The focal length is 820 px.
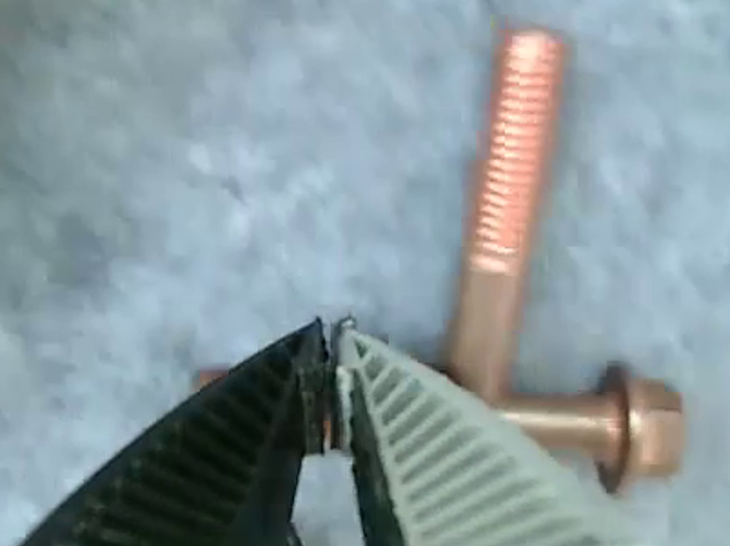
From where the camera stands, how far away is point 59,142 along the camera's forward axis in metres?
0.109

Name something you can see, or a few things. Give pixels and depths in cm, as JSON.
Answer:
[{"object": "crosswise bolt", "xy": [592, 419], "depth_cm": 12.9}]

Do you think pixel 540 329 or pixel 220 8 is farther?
pixel 540 329

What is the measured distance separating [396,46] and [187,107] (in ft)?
0.094

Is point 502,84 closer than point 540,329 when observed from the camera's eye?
Yes

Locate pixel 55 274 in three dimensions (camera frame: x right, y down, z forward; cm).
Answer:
(-4.5, 0.0, 12.1)

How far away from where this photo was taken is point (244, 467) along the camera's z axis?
0.322 ft

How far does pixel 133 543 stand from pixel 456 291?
59 mm

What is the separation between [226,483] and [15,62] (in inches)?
2.30

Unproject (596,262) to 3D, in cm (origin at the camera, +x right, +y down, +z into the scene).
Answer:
(3.5, -0.2, 12.2)

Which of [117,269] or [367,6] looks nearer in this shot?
[367,6]

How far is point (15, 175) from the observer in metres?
0.112

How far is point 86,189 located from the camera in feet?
0.372

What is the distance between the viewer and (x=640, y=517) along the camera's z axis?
0.508 feet

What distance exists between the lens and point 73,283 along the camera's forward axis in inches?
4.81

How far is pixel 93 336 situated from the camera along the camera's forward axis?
128mm

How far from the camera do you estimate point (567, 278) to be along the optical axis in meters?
0.123

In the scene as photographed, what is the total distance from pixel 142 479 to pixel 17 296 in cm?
4.4
